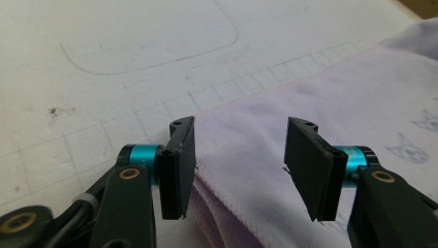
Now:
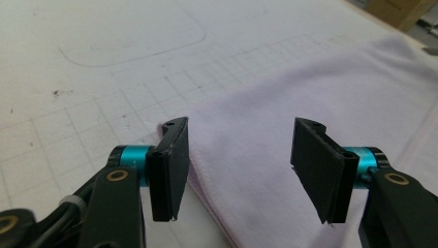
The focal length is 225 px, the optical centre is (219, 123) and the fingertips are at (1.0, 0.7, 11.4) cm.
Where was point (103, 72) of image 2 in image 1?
[114, 84]
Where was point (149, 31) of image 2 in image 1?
[172, 27]
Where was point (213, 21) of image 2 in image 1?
[247, 17]
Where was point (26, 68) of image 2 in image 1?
[17, 73]
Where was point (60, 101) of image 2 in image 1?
[58, 124]
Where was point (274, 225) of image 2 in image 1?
out of view
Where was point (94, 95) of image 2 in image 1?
[101, 117]
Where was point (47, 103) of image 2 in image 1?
[41, 127]
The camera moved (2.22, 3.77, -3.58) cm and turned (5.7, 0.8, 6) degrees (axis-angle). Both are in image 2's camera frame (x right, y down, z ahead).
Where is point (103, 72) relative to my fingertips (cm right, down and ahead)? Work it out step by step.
Match in image 1: (114, 84)
Lens distortion: small
Corrected for the turn = (114, 84) rotated by (-5.7, -0.8, -6) degrees = (109, 118)
Shift in y = 118 - 72 = 46 px
Pixels from centre = 118 - 123 = -5 px
Depth = (focal length × move down - pixels from centre × move ahead) / shift = (225 × 3.77 - (-5) × (-3.58)) / 46 = (848.25 - 17.9) / 46 = 830.35 / 46 = 18.1 cm
Right of the camera = (x - centre x) × depth / focal length = (103 - 219) × 18.1 / 225 = -9.3 cm
Down from the camera = (y - centre y) × depth / focal length = (72 - 123) × 18.1 / 225 = -4.1 cm
Offset = (right, down, depth) - fingertips = (-9.3, -4.1, 18.1) - (1.0, 0.7, 11.4) = (-10.3, -4.8, 6.7) cm
Between the fingers? no
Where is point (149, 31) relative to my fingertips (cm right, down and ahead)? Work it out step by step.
Match in image 1: (172, 27)
Lens distortion: small
Corrected for the turn = (172, 27) rotated by (-5.7, -0.8, -6) degrees = (162, 57)
Shift in y = 57 - 31 = 26 px
Pixels from centre = 57 - 123 = -66 px
Depth = (focal length × move down - pixels from centre × move ahead) / shift = (225 × 3.77 - (-66) × (-3.58)) / 26 = (848.25 - 236.28) / 26 = 611.97 / 26 = 23.5 cm
Right of the camera = (x - centre x) × depth / focal length = (149 - 219) × 23.5 / 225 = -7.3 cm
Down from the camera = (y - centre y) × depth / focal length = (31 - 123) × 23.5 / 225 = -9.6 cm
Offset = (right, down, depth) - fingertips = (-7.3, -9.6, 23.5) - (1.0, 0.7, 11.4) = (-8.3, -10.3, 12.1) cm
Between the fingers? no
